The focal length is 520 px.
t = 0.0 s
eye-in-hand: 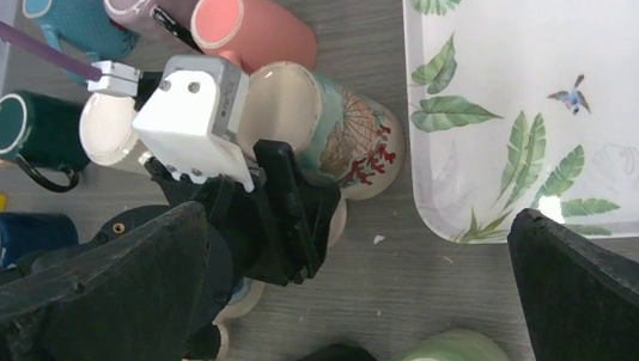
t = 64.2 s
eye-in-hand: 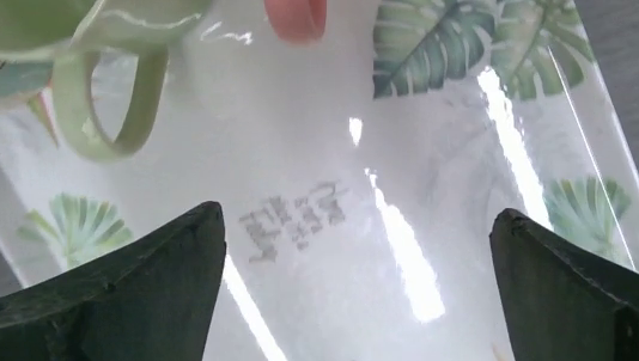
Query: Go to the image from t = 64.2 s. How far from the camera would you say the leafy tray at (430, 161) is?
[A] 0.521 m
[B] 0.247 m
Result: [B] 0.247 m
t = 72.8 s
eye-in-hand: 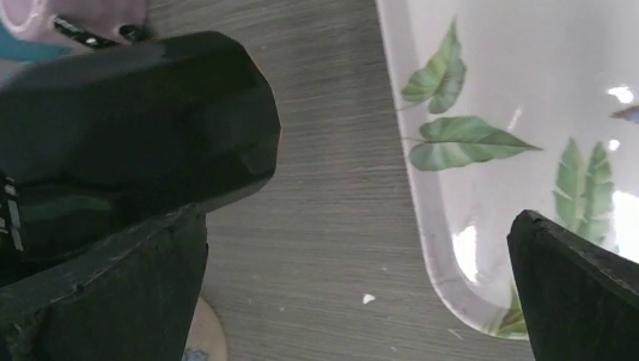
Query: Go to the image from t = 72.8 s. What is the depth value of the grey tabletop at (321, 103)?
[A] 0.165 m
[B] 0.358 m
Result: [B] 0.358 m
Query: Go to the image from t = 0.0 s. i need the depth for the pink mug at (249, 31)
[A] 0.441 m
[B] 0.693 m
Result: [A] 0.441 m
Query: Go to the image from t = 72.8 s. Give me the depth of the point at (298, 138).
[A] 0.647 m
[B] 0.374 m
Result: [B] 0.374 m
